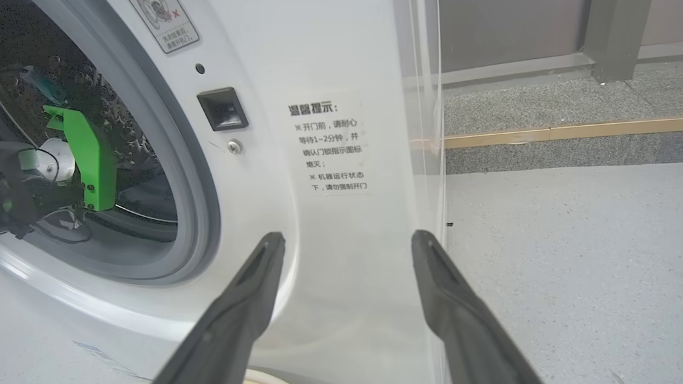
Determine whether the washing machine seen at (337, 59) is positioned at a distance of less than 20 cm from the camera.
yes
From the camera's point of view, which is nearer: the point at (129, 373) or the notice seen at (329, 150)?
The notice seen at (329, 150).
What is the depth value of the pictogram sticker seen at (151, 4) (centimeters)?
It's roughly 13.8 cm from the lens.
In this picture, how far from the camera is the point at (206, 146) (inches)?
7.2 in from the camera.
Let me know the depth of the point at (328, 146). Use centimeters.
The camera is 13.9 cm from the point at (328, 146).
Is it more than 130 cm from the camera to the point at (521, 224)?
no
